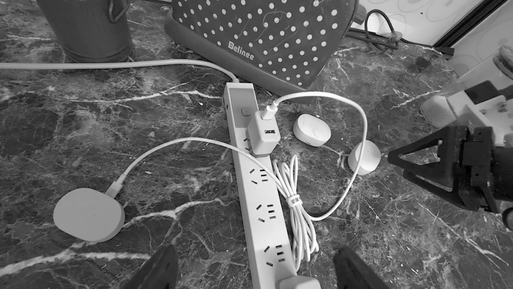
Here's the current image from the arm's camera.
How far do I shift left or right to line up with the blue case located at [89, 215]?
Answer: 159 mm to the left
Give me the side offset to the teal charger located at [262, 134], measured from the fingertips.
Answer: 10 mm to the right
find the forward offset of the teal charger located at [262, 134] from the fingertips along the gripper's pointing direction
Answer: 150 mm
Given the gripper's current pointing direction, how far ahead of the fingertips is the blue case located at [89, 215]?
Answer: 86 mm
